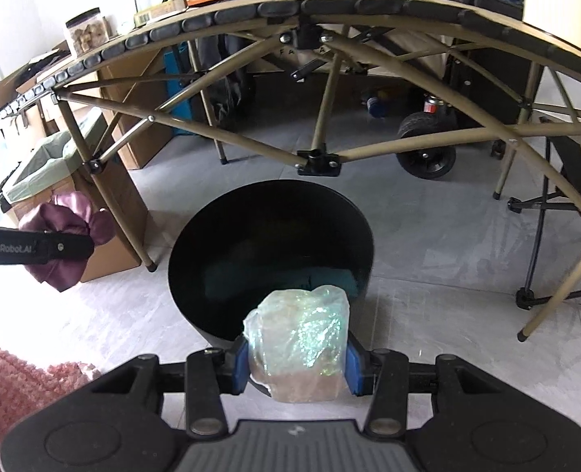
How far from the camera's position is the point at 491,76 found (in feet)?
1.58

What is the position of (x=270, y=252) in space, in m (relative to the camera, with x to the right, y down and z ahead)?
(-0.031, 0.025, 0.465)

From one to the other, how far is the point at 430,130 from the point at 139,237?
80.2 centimetres

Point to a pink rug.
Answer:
[6, 388]

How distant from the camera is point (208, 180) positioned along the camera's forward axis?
2.935 feet

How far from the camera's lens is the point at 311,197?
383 mm

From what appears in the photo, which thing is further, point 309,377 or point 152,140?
point 152,140

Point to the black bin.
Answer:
(270, 232)

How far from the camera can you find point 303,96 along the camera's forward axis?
1259 mm

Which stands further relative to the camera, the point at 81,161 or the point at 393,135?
the point at 393,135

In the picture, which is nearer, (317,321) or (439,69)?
(317,321)

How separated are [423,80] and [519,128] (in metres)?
0.12

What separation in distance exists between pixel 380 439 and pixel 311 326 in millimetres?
69

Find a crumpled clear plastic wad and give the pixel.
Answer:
(300, 338)

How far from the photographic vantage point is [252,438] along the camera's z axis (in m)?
0.05

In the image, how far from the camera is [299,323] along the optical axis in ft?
0.39

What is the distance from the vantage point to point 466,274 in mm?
573

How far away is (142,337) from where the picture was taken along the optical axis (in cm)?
56.1

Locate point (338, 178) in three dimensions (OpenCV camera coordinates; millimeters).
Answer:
(132, -160, 825)

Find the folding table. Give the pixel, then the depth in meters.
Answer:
(337,12), 0.146 meters

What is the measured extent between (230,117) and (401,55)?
520 mm
